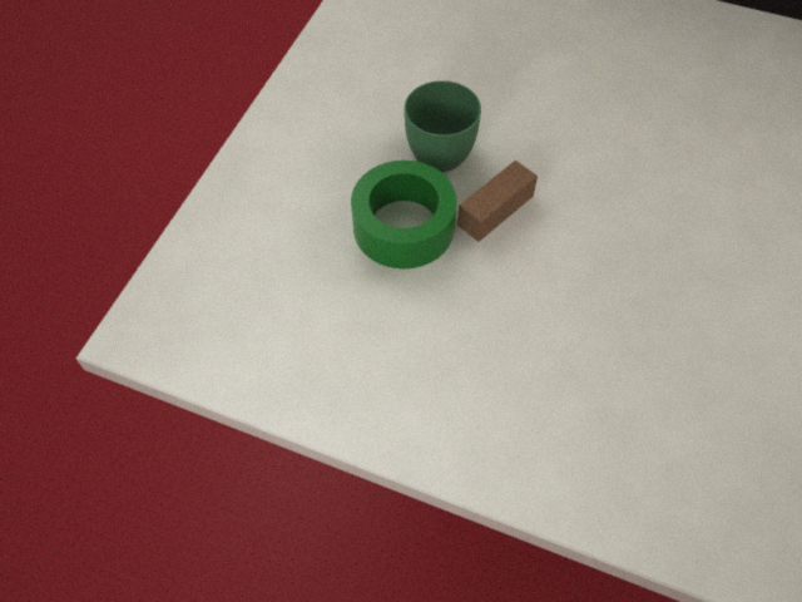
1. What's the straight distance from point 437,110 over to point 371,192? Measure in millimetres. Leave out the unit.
158
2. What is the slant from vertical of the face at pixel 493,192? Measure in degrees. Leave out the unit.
90
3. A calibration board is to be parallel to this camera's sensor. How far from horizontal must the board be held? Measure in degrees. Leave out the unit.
32
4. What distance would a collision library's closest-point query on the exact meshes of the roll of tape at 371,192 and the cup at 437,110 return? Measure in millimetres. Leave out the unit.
20
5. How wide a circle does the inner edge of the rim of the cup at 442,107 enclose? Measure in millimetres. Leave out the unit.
83
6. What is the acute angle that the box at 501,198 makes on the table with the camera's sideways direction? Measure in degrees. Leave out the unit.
44
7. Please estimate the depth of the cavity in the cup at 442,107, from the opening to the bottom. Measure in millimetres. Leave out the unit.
68
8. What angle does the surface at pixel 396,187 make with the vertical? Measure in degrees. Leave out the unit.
0
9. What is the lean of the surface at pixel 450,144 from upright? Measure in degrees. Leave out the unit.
2
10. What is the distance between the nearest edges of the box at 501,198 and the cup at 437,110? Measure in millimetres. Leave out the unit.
48
